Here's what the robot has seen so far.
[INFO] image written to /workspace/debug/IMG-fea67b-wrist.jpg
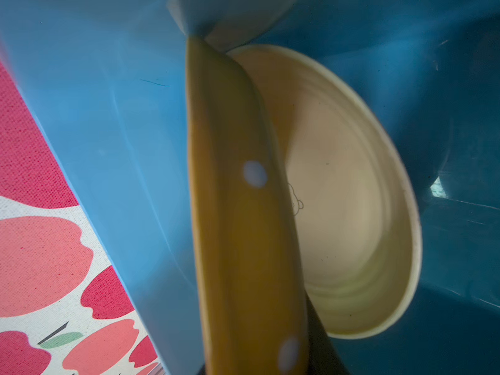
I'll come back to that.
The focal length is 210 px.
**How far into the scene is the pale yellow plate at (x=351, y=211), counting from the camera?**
The depth is 12.9 cm.

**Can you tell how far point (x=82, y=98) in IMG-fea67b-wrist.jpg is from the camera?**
17.3 cm from the camera.

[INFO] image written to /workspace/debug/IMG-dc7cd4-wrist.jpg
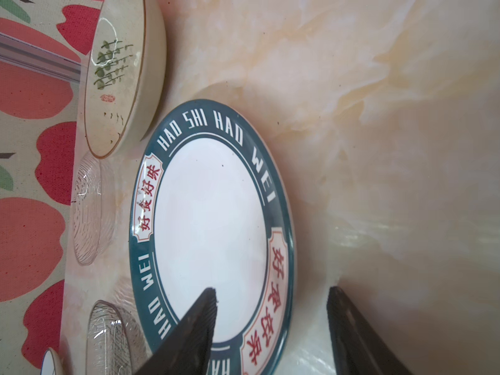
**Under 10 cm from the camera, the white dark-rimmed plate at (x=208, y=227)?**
nope

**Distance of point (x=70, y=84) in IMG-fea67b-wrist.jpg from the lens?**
16.0 cm or so.

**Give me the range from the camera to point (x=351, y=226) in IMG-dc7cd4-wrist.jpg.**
Around 9.2 cm.

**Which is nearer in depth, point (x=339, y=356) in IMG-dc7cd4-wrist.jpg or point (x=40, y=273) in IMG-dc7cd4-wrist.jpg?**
It's point (x=339, y=356) in IMG-dc7cd4-wrist.jpg.

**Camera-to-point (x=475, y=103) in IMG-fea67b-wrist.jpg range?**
11.0 cm.

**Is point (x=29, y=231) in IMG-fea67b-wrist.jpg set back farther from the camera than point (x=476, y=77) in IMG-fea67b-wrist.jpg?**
yep

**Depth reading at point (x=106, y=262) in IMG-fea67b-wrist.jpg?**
Depth: 43.6 cm.

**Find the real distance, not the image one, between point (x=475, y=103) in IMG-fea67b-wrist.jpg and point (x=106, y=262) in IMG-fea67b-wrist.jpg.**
Close to 55.0 cm.

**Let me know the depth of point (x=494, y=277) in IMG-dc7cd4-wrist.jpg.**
Its depth is about 6.1 cm.

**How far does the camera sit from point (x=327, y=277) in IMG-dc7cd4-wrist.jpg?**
I'd say 10.0 cm.

